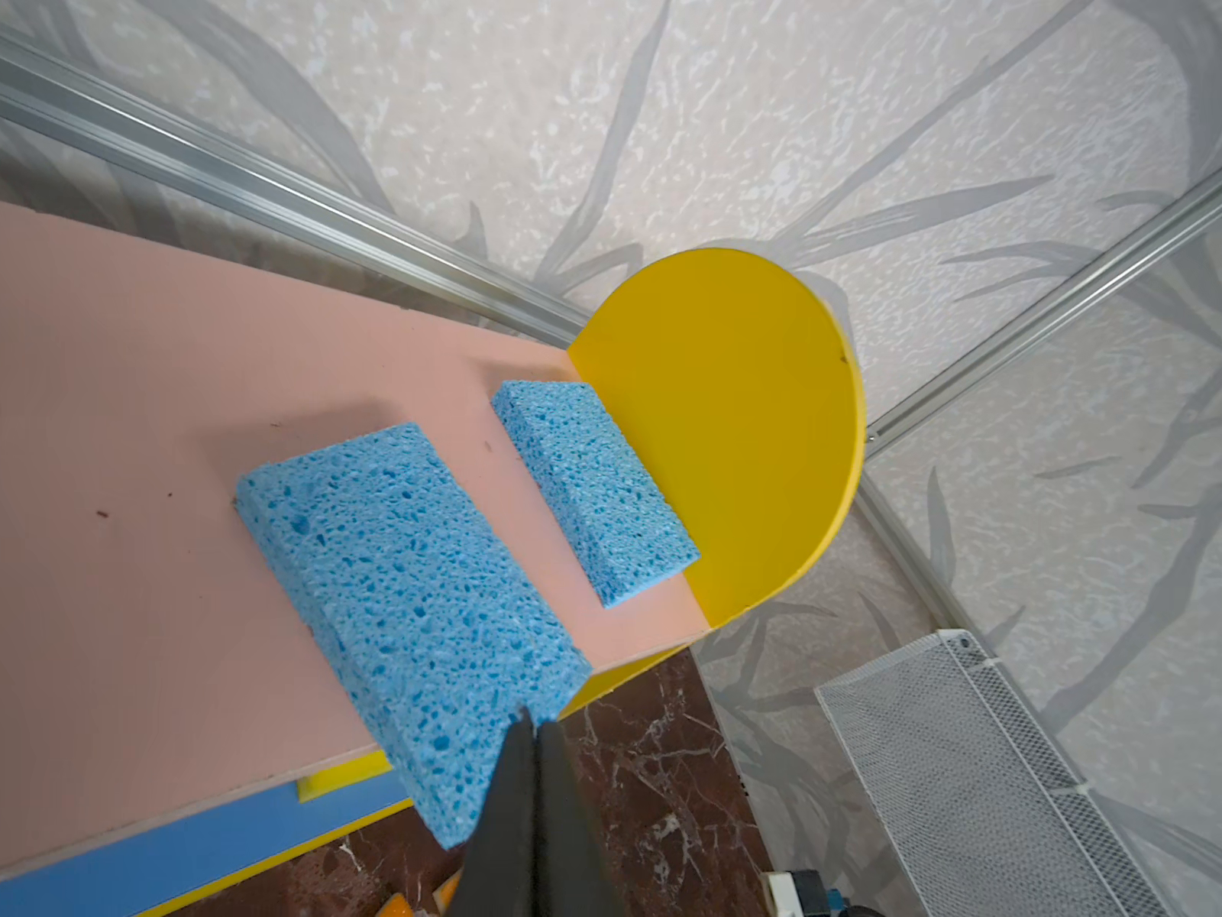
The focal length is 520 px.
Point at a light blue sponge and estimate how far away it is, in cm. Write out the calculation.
Location: (444, 641)
Edge pixels: (334, 670), (514, 561)
Size in the image = √((514 − 334)² + (670 − 561)²) = 210 px
Real size ≈ 7.3 cm
Distance = focal length × real size / size in the image = 520 × 7.3 / 210 = 18.1 cm
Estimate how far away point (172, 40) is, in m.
0.28
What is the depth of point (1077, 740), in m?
0.57
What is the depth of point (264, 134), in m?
0.33
